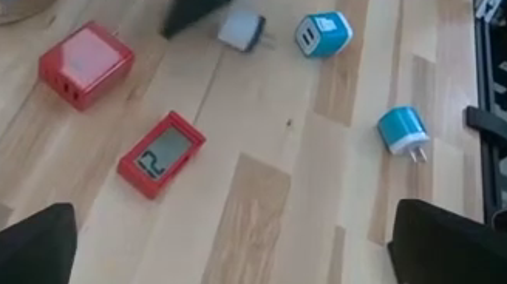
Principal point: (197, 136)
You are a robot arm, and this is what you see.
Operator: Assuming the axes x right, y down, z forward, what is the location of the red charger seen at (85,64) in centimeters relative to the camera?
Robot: (-8.2, -5.4, 37.0)
